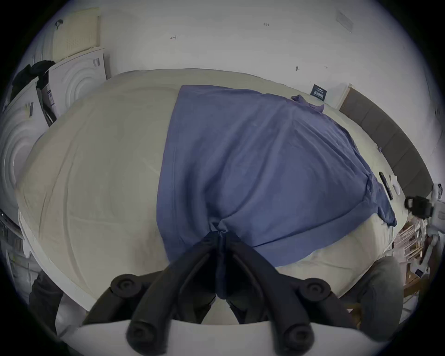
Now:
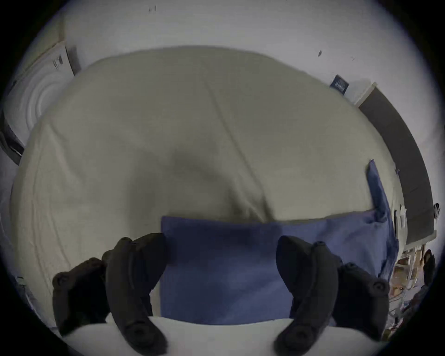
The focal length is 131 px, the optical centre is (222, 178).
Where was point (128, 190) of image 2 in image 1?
[177, 102]
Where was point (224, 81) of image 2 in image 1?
[222, 84]
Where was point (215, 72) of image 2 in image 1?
[217, 81]
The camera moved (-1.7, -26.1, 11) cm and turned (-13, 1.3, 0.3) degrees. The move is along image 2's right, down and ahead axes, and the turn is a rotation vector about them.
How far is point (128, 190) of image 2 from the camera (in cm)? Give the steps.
In image 1: (177, 102)
Lens distortion: too large to triangulate
Depth ≈ 11.8 cm
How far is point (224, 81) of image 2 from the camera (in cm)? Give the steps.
In image 1: (222, 84)
Lens distortion: too large to triangulate
Depth ≈ 24.0 cm
